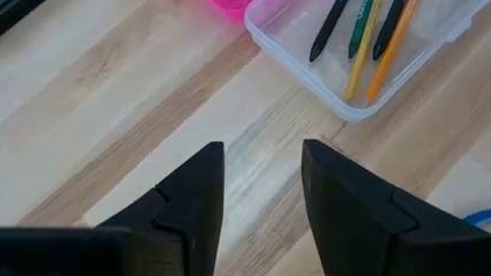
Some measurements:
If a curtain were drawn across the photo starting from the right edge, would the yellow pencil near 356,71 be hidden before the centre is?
yes
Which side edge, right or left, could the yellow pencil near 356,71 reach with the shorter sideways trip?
right
